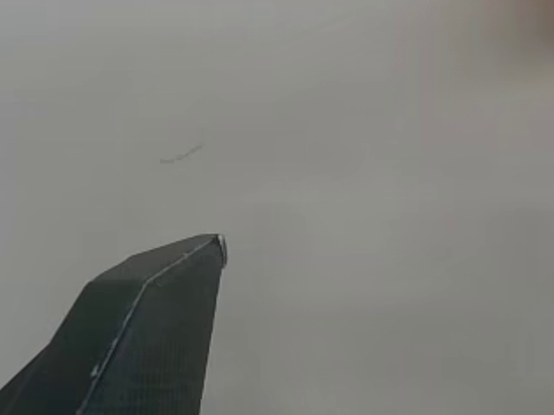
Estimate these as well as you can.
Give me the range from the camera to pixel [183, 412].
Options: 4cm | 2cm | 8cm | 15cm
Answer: 8cm
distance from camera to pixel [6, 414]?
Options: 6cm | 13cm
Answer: 6cm
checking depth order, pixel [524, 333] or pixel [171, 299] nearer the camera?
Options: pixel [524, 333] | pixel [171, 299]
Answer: pixel [171, 299]
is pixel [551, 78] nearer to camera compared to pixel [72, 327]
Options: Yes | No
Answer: No
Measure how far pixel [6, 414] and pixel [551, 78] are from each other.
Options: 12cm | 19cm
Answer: 12cm
